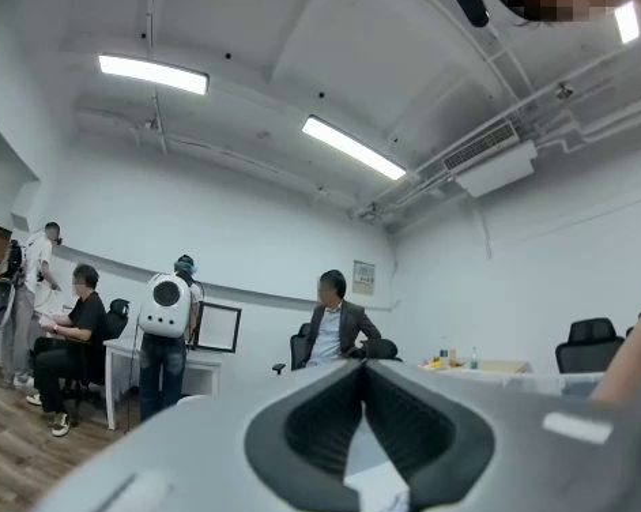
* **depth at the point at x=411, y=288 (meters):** 3.1
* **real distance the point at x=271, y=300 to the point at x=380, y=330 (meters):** 1.8
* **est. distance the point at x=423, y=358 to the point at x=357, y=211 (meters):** 2.5
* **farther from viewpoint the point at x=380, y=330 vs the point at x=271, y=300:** point at x=380, y=330
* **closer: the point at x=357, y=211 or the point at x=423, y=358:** point at x=423, y=358
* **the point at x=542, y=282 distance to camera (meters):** 1.4
